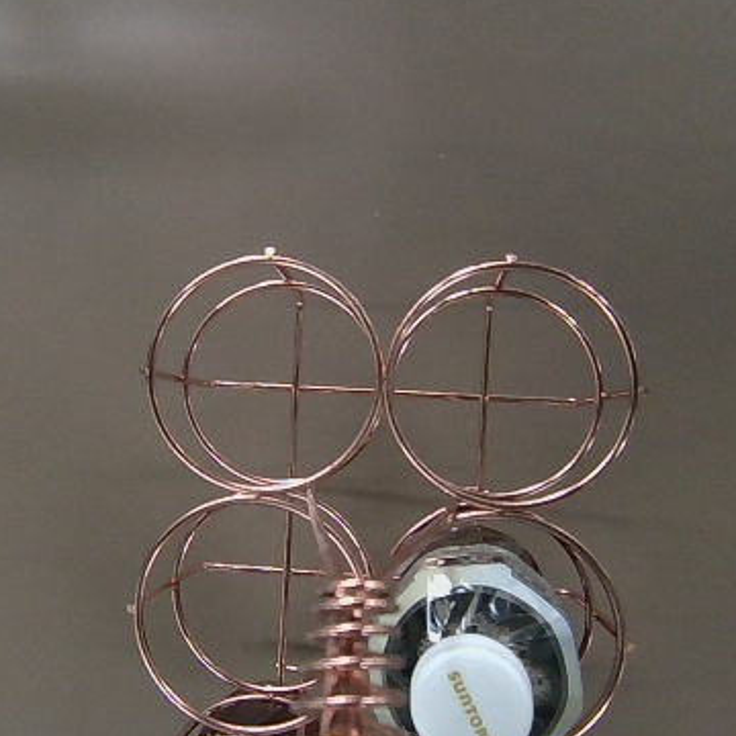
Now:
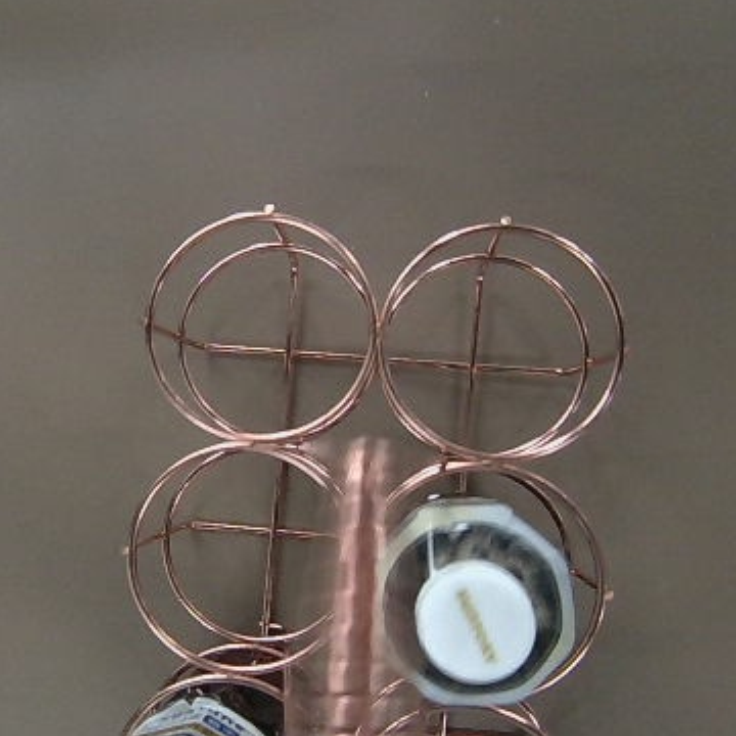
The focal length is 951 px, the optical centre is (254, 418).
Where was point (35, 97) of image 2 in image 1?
[33, 188]
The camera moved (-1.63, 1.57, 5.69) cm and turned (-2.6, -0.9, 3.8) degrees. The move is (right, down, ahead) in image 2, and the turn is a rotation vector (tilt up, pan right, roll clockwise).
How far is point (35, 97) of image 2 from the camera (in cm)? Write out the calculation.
Match in image 1: (33, 188)
Lens distortion: small
Corrected for the turn = (33, 188) rotated by (2.6, 0.9, -3.8) degrees = (30, 158)
Parallax in y = 158 - 97 = 61 px
Pixels from centre = 158 - 418 = -260 px
Depth = (focal length × move down - pixels from centre × move ahead) / parallax = (951 × 1.57 - (-260) × 5.69) / 61 = (1493.07 - (-1479.4)) / 61 = 2972.47 / 61 = 48.7 cm
